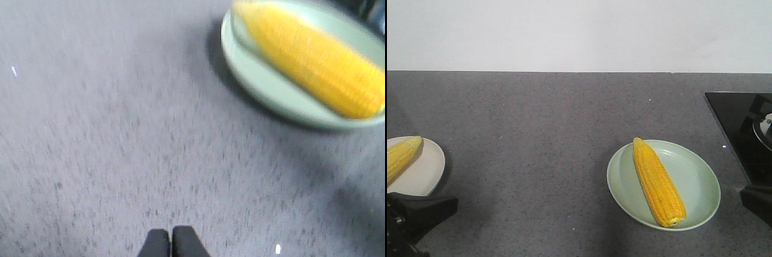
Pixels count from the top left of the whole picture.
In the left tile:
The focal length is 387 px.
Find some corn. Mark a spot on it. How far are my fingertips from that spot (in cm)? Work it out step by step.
Where the fingertips would meet: pixel (171, 248), depth ≈ 12.0 cm
Corn: pixel (316, 56), depth ≈ 36.9 cm
Forward = object depth - fingertip depth = 36.9 - 12.0 = 24.9 cm
Right of the fingertips ≈ 13.7 cm
Down from the fingertips ≈ -12.0 cm
Straight-line distance = √(forward² + right² + down²) = √(24.9² + 13.7² + (-12.0)²) = 30.8 cm
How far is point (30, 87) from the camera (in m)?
0.328
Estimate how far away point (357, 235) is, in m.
0.299
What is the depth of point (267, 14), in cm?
39.3
